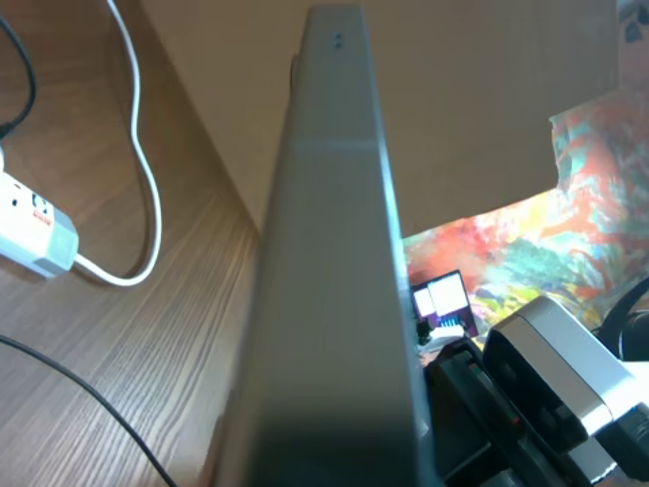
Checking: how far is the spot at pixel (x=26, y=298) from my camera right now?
39.2 centimeters.
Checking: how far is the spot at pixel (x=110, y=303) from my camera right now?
48.8 centimeters.
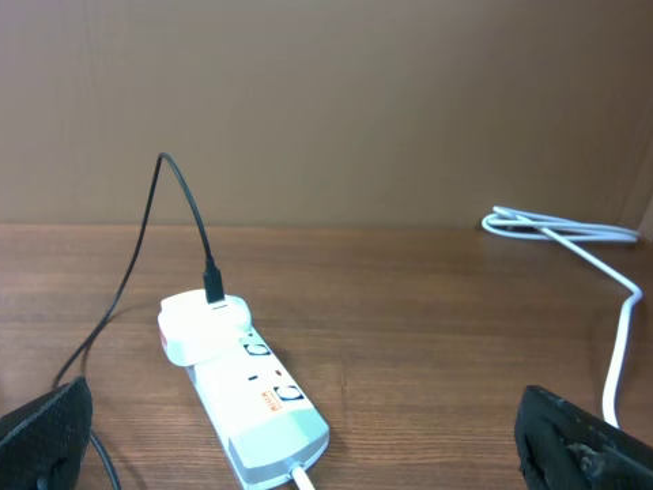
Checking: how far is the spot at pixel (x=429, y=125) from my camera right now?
60.4 centimeters.
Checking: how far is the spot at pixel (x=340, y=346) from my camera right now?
40.4 centimeters.
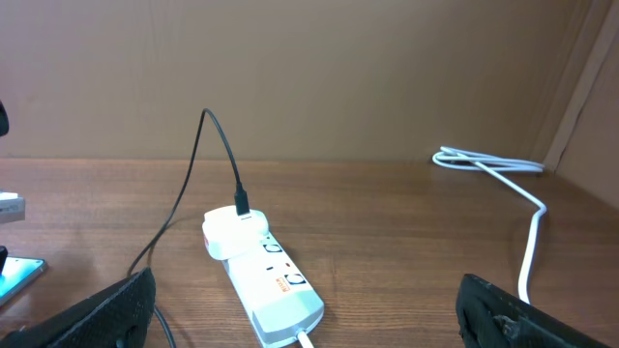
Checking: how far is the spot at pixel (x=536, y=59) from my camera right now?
58.2 centimeters.
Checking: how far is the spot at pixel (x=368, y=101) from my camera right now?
60.3 centimeters.
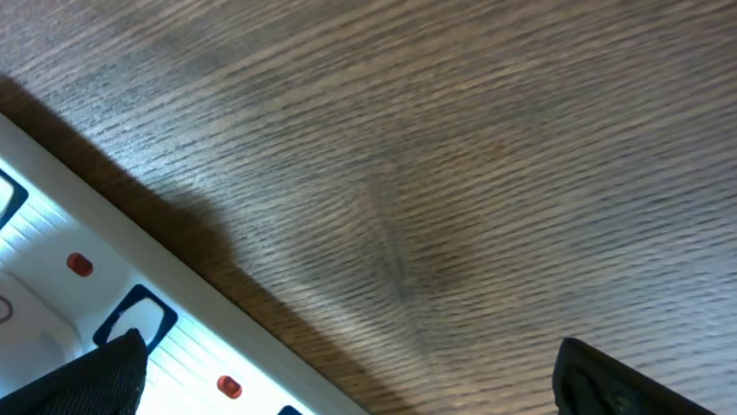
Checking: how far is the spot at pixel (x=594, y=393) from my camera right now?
8.2 centimeters.
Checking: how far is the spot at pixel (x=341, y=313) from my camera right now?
13.2 centimeters.
